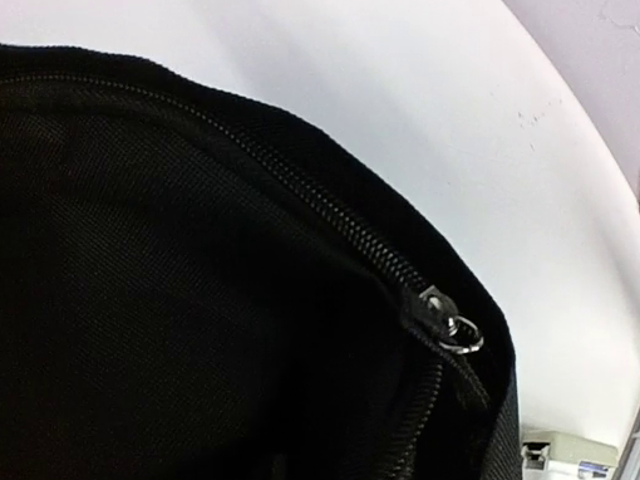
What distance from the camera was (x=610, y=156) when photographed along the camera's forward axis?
1.400 ft

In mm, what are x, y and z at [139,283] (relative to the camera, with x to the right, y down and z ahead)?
(-54, 13, 119)

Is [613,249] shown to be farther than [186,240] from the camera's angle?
Yes

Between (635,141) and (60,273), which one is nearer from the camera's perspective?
(60,273)

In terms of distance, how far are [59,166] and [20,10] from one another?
182 millimetres

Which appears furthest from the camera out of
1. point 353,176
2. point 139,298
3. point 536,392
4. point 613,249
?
point 613,249

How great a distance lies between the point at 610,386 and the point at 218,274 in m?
0.350

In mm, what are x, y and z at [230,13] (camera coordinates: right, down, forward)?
(-60, -148, 250)

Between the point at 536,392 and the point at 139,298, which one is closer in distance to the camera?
the point at 139,298

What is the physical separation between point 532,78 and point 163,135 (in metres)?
0.422

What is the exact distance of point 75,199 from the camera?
109mm

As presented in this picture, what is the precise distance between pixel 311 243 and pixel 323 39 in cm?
21.8

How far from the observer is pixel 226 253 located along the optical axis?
0.118 metres

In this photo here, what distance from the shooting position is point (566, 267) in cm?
31.1

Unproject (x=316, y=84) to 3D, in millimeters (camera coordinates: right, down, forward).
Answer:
(-2, -98, 258)

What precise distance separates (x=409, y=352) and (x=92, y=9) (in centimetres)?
25.7

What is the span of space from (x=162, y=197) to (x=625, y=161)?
541mm

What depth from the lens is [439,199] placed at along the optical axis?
0.886ft

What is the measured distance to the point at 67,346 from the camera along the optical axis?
11.6 cm

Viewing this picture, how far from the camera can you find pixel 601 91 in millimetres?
421

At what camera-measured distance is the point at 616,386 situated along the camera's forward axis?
0.301 metres

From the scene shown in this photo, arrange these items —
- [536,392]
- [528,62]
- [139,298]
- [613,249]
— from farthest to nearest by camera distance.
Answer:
[528,62] > [613,249] > [536,392] > [139,298]

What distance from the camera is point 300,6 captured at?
27.8cm
